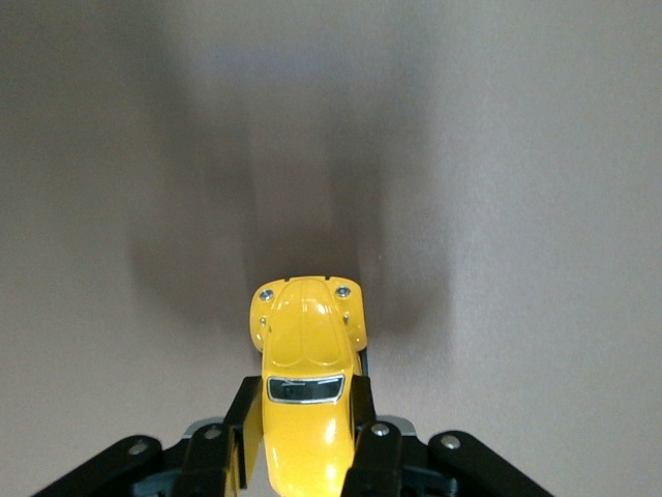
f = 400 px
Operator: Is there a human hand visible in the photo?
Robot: No, there is no human hand visible in the photo.
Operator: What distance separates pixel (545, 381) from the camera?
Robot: 170 mm
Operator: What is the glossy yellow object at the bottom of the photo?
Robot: a toy car
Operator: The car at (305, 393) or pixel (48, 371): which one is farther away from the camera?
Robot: pixel (48, 371)
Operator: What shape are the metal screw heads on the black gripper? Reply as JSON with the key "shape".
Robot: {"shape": "round"}
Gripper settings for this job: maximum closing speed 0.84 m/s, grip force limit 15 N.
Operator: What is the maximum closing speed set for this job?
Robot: The maximum closing speed is set to 0.84 m/s.
